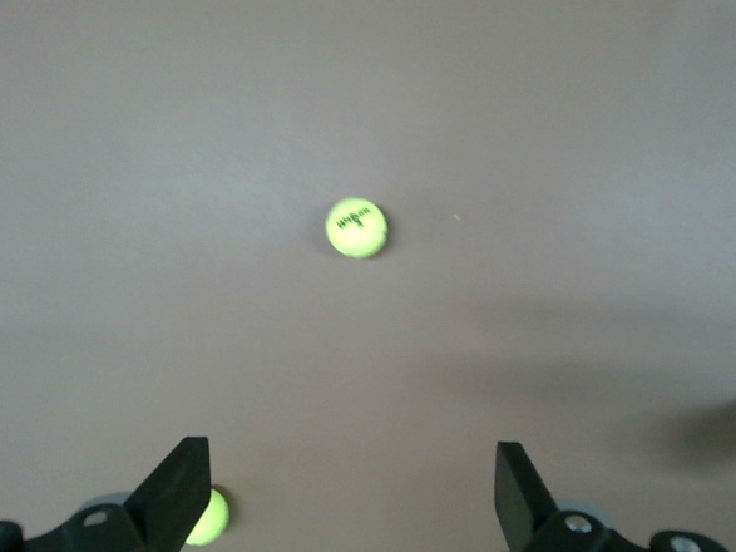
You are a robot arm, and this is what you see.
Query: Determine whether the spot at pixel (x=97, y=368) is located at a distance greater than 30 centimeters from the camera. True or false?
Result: true
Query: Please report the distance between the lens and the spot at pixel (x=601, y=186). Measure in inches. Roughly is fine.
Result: 23 inches
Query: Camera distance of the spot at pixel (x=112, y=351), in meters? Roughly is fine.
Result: 0.65 meters
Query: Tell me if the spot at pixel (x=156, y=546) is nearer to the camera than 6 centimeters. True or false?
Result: false
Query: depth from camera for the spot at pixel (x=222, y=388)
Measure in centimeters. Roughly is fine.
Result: 64 centimeters
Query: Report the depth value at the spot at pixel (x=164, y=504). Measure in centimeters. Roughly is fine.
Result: 12 centimeters
